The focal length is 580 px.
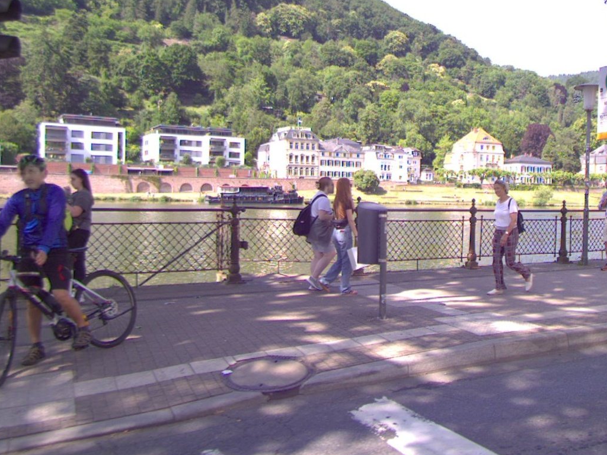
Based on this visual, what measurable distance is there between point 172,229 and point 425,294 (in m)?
3.80

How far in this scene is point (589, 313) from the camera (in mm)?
6633

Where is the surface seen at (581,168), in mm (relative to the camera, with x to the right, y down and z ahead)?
(5769, -1170, 11436)

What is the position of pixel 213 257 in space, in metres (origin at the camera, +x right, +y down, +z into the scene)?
(-1.44, 0.46, 9.93)

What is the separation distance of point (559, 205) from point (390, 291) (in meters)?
5.64

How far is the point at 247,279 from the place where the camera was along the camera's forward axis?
9347 mm

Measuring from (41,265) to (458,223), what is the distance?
7560 mm

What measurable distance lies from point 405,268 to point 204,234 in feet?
12.2

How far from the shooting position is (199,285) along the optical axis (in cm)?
894

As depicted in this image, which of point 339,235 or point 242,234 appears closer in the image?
point 339,235

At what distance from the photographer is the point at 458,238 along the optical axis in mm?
10883

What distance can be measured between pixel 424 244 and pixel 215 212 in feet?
12.3

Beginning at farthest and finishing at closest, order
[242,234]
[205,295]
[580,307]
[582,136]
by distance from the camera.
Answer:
[582,136] → [242,234] → [205,295] → [580,307]

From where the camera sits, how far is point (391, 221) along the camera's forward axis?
1042 centimetres

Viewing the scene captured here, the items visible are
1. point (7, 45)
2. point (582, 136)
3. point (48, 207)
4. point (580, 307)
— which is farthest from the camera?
point (582, 136)

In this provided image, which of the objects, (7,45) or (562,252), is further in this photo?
(562,252)

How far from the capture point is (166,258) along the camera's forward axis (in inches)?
355

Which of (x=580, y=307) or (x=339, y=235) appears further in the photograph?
(x=339, y=235)

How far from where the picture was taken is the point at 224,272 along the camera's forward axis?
9438 mm

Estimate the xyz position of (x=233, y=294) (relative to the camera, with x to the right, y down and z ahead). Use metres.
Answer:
(-0.93, 0.88, 8.39)

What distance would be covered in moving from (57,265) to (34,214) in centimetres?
46

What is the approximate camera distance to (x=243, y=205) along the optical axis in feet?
33.2

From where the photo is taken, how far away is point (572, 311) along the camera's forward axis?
684 cm
